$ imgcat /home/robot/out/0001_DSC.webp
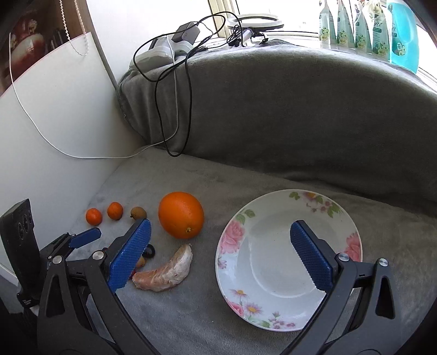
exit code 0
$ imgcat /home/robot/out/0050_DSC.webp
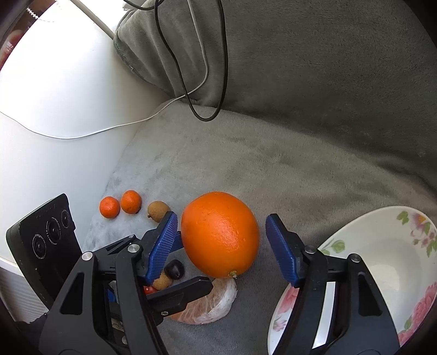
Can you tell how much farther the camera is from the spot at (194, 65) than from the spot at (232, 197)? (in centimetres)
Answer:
The distance from the camera to the spot at (194, 65) minus the distance to the spot at (232, 197) comes out to 6.4 centimeters.
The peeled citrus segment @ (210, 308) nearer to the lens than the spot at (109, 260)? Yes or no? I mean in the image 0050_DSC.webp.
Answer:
No.
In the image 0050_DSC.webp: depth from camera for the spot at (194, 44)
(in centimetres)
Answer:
The estimated depth of the spot at (194, 44) from the camera is 15.3 centimeters.
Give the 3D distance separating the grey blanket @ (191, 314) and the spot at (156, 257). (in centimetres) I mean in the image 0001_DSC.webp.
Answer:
Measured point to point, the grey blanket @ (191, 314) and the spot at (156, 257) are 10.5 centimeters apart.
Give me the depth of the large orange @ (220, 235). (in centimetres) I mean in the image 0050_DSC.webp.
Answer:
The camera sees the large orange @ (220, 235) at a depth of 10.8 centimeters.
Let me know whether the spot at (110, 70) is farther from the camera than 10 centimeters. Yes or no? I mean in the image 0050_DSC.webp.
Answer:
Yes.
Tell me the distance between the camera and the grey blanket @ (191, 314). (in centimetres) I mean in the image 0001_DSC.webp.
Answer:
Measured from the camera, the grey blanket @ (191, 314) is 15.5 centimeters away.
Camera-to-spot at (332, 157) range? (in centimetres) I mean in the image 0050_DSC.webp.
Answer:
Measured from the camera, the spot at (332, 157) is 14.1 centimeters away.
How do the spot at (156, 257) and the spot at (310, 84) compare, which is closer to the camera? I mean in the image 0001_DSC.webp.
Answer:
Between the spot at (156, 257) and the spot at (310, 84), the one more in the foreground is the spot at (310, 84).
